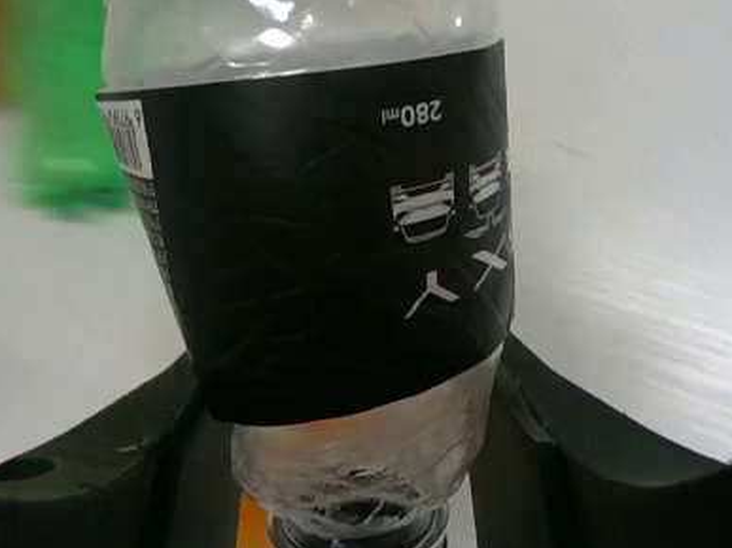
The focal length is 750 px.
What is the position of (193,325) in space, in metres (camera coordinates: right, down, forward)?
(-0.020, 0.006, 0.088)

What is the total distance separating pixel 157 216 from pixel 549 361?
244 millimetres

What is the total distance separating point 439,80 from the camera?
0.077 metres

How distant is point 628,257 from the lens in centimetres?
29.7

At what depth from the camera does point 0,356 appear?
0.396 meters

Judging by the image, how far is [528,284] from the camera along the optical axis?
0.309 metres

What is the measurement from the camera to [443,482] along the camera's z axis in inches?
4.02

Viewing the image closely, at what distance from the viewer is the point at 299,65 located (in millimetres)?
72

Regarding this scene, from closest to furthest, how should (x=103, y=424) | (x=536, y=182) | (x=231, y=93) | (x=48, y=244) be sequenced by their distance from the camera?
(x=231, y=93) → (x=103, y=424) → (x=536, y=182) → (x=48, y=244)

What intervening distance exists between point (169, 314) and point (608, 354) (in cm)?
20.4

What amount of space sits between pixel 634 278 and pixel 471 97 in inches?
9.26

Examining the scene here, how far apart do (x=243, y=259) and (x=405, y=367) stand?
0.023 meters

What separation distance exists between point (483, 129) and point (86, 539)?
57mm

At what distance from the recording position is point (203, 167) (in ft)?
0.249

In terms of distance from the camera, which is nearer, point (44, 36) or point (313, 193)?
point (313, 193)

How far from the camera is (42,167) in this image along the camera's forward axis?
1.105ft

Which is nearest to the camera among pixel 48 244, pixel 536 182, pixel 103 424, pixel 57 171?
pixel 103 424

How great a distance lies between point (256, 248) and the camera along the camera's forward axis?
0.079m

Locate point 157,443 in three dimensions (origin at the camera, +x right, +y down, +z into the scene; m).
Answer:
(-0.023, 0.019, 0.085)

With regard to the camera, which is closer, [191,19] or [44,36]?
[191,19]

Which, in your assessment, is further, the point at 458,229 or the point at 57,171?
the point at 57,171

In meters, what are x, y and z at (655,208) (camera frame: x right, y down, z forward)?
(0.116, -0.026, 0.296)

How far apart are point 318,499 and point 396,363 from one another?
0.075 ft
